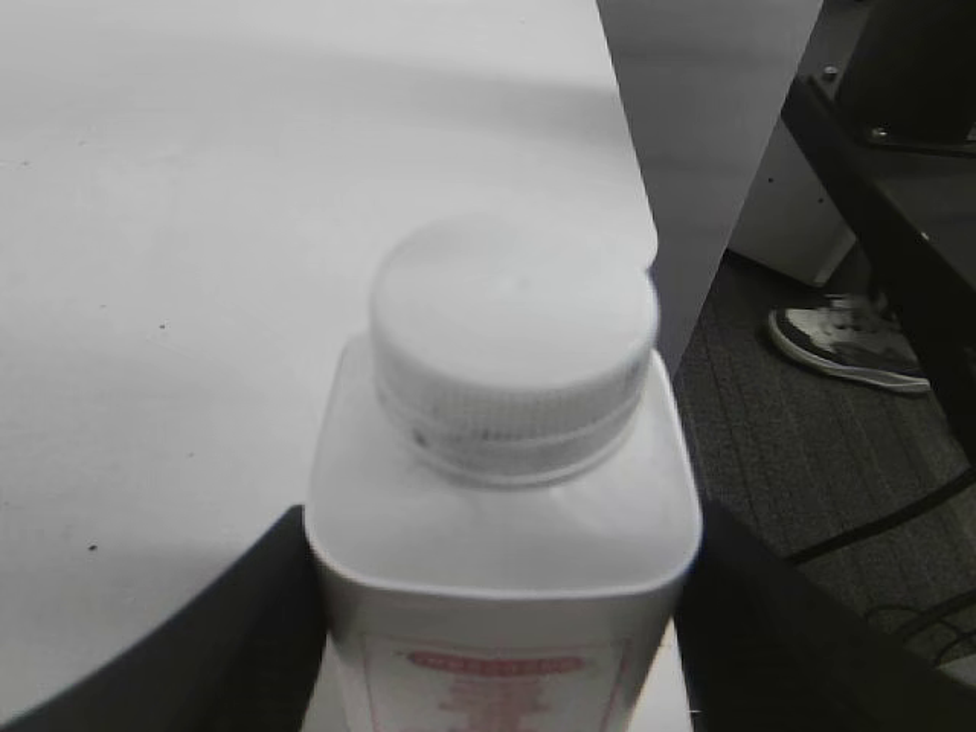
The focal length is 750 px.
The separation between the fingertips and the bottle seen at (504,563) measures 2 centimeters.
